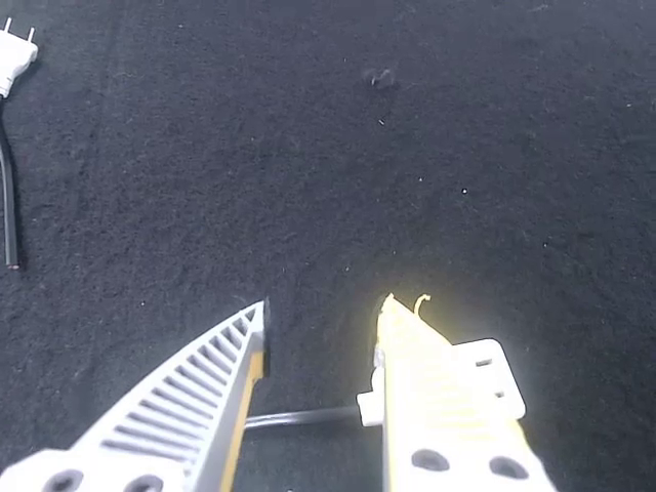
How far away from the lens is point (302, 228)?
22.5cm

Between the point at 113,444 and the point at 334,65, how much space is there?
10.27 inches

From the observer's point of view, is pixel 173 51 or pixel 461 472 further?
pixel 173 51

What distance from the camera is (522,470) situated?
0.07 m

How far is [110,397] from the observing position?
0.604 feet

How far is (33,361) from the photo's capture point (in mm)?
192

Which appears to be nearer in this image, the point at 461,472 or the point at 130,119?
the point at 461,472

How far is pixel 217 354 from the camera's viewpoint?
9.9cm

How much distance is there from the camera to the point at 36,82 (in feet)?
0.93

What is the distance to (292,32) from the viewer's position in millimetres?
309

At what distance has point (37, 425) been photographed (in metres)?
0.18

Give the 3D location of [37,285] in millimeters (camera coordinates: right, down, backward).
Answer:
(-125, 20, -210)

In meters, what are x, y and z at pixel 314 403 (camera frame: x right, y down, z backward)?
(-0.001, 0.064, -0.182)

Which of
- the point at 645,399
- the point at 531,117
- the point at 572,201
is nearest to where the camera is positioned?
the point at 645,399

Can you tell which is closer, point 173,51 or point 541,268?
point 541,268

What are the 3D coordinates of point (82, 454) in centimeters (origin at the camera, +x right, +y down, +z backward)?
(-3.6, 3.3, -7.2)

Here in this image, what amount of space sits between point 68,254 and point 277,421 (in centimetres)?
12.4

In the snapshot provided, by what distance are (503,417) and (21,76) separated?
1.070 ft

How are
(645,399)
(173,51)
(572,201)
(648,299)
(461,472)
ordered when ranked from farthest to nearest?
(173,51)
(572,201)
(648,299)
(645,399)
(461,472)

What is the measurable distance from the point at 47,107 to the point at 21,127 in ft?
0.06

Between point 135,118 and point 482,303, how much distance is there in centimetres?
20.9

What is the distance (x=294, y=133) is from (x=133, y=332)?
0.435 feet

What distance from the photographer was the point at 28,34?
1.025 ft
